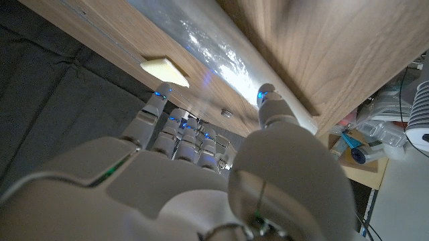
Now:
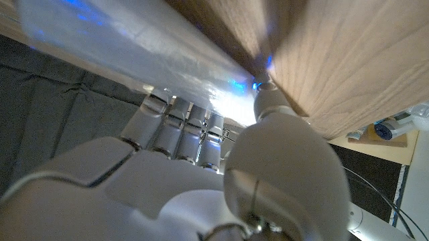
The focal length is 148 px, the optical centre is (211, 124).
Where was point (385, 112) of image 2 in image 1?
[352, 101]
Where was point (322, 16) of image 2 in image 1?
out of view
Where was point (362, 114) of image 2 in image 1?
[335, 104]
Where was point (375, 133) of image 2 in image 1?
[351, 156]
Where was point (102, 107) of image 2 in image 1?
[93, 87]
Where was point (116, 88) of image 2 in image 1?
[110, 70]
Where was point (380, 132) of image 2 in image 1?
[355, 156]
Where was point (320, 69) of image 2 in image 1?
[302, 46]
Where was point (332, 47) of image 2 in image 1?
[311, 19]
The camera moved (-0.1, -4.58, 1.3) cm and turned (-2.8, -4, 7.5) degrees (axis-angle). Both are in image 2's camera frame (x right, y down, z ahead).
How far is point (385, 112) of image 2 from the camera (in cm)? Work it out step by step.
Match in image 1: (352, 101)
Lens distortion: small
Without the rotation = (352, 101) rotated by (2.8, 4, -7.5) degrees = (370, 71)
Parallax in y = 71 - 112 = -41 px
Pixels from centre = 71 - 124 = -53 px
Depth = (focal length * move down - pixels from centre * move ahead) / parallax = (148 * (-4.58) - (-53) * 1.3) / (-41) = (-677.84 - (-68.9)) / (-41) = -608.94 / (-41) = 14.9 cm
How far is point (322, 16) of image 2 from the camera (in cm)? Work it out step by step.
Match in image 1: out of view, so can't triangulate
Depth ≈ 7.4 cm
